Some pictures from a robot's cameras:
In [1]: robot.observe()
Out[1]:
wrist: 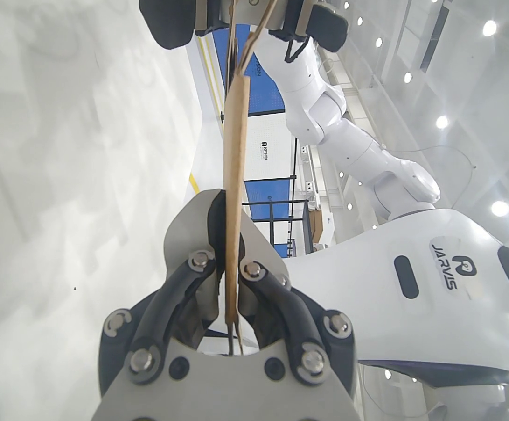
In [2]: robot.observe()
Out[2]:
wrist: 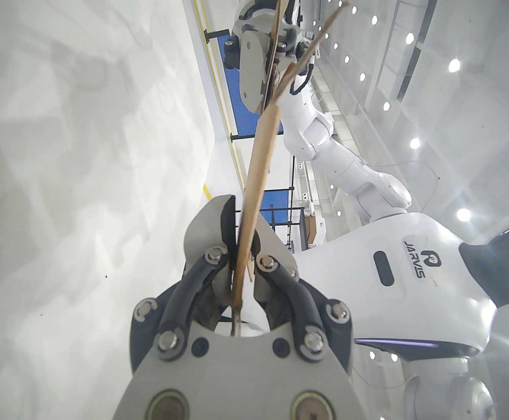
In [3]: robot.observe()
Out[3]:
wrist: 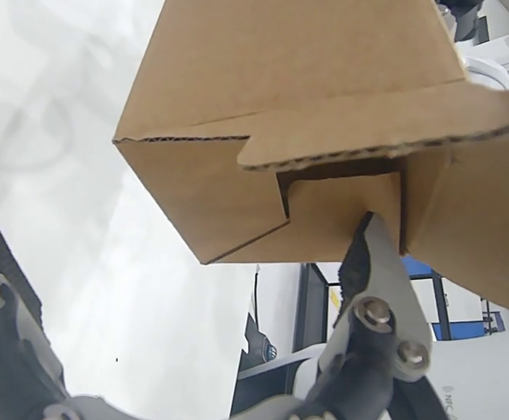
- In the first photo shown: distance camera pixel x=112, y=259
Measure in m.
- The range from the camera to pixel x=112, y=259 is 0.244 metres.
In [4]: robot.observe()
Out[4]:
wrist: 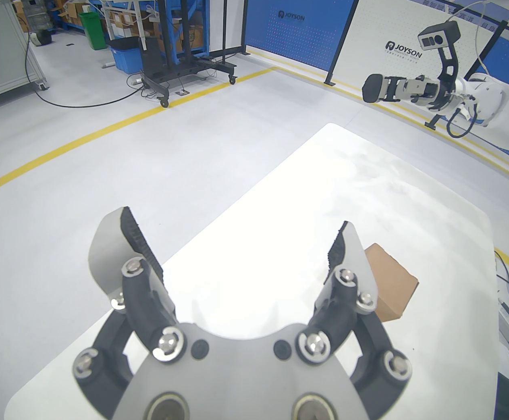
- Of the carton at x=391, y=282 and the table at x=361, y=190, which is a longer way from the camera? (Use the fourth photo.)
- Given the carton at x=391, y=282 and the table at x=361, y=190, the farther one from the lens is the table.
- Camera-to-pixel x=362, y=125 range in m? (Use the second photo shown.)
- The camera sees pixel x=362, y=125 at a depth of 4.868 metres.
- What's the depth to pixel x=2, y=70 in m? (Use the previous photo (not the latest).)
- Relative to the camera, pixel x=2, y=70 sits at a depth of 0.196 metres.
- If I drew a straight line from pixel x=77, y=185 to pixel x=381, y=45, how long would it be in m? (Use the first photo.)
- The 3D distance between pixel x=77, y=185 and pixel x=381, y=45 comes to 6.366 metres.
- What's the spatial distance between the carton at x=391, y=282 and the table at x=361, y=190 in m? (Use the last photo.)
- The real-world distance between the carton at x=391, y=282 and the table at x=361, y=190 is approximately 0.298 metres.
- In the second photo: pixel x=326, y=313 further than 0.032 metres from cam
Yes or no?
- Yes.
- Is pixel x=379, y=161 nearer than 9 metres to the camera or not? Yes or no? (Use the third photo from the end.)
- Yes.
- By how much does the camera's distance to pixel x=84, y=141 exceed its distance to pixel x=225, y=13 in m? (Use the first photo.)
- Seen from the camera, pixel x=84, y=141 lies further off than pixel x=225, y=13 by about 0.029 metres.
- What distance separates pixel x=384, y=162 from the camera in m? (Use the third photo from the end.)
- Pixel x=384, y=162 appears at a camera distance of 4.278 metres.
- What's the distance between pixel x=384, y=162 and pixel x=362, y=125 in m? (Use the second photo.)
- As the crow flies, pixel x=384, y=162 to pixel x=362, y=125 is 1.285 metres.
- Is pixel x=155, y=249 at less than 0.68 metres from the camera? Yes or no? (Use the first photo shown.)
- Yes.
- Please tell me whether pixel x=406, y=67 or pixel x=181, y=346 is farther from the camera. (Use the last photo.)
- Of pixel x=406, y=67 and pixel x=181, y=346, the camera is farther from pixel x=406, y=67.
